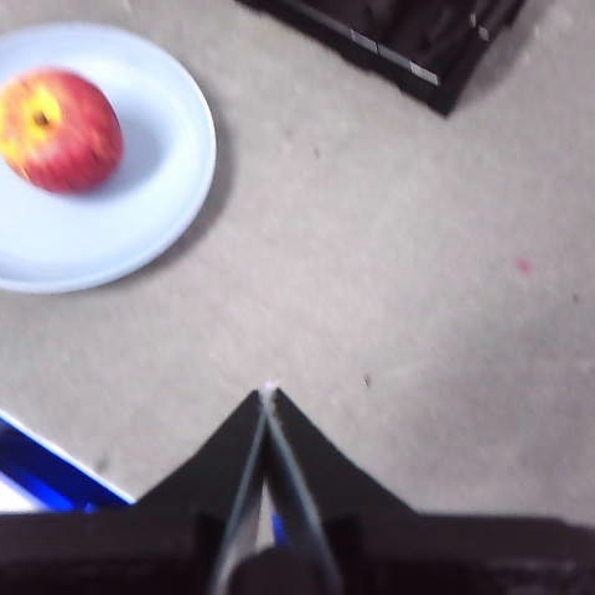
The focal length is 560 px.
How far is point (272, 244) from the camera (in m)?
0.373
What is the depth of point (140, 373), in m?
0.341
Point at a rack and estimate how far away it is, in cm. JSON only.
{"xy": [408, 42], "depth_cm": 40.7}
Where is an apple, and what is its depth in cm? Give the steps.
Pixel: (56, 130)
Opposite edges: (4, 159), (110, 106)
Span in the image = √((110 − 4)² + (159 − 106)²) = 119 px
Physical span ≈ 6.7 cm
Distance from the camera = focal length × physical span ÷ span in the image = 560 × 6.7 ÷ 119 = 31.5 cm
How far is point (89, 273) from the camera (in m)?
0.346
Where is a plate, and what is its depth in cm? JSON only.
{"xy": [0, 228], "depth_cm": 36.4}
